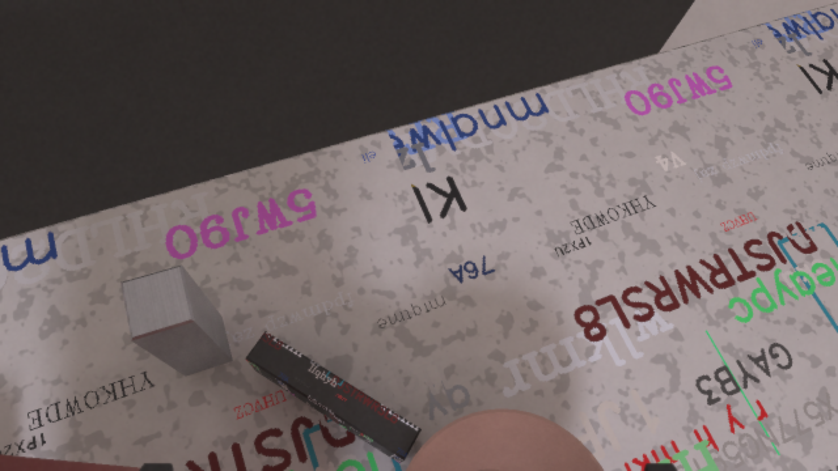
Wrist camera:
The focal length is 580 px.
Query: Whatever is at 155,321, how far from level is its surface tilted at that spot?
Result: about 0°
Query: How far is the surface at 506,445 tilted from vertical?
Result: about 35°
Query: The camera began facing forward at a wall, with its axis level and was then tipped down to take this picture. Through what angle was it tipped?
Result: about 66°
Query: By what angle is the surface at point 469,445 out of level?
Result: about 56°
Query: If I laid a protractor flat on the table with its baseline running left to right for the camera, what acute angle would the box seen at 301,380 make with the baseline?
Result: about 30°
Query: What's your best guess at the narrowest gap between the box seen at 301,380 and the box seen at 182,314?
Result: about 0.4 inches
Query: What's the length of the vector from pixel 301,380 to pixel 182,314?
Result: about 2.1 inches
